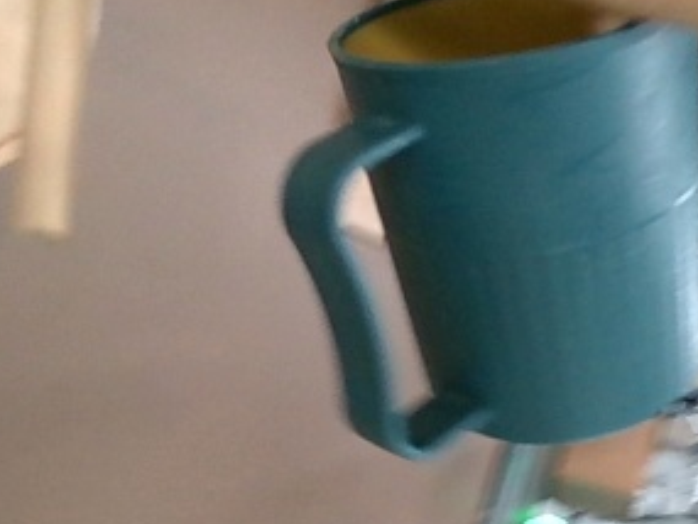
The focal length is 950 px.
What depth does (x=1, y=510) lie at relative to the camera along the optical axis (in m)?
0.480

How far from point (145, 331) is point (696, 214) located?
404mm

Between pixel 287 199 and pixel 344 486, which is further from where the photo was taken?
pixel 344 486

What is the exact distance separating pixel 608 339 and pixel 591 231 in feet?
0.088

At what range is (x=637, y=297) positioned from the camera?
195mm

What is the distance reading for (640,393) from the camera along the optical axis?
0.676 ft

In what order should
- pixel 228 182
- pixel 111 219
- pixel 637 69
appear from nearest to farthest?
1. pixel 637 69
2. pixel 111 219
3. pixel 228 182

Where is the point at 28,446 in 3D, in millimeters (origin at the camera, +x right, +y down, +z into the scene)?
(-154, 91, 487)

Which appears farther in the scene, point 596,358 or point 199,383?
point 199,383

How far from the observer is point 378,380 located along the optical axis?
0.638ft

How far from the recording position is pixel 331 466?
93.3cm

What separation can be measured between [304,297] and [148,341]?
21.0 centimetres

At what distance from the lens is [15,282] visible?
0.448m

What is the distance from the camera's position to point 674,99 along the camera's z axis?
18.4 cm

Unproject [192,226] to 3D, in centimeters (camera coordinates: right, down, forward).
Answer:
(-8.7, -1.9, 57.3)

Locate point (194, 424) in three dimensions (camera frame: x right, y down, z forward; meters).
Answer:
(-0.099, 0.108, 0.642)

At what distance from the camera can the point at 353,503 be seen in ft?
3.429

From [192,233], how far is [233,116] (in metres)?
0.073

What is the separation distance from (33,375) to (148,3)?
0.184 meters

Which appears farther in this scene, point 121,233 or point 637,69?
point 121,233

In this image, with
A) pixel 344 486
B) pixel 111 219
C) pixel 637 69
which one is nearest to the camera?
pixel 637 69

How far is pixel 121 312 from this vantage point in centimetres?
53.0

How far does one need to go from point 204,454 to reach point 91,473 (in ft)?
0.431
